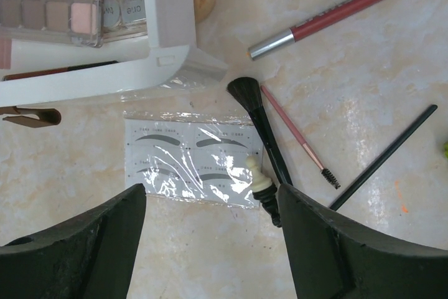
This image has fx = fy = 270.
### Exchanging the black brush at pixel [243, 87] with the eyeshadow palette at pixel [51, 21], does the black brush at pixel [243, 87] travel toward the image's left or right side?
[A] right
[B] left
[B] left

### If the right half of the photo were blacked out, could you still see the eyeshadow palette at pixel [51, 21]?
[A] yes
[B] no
[A] yes

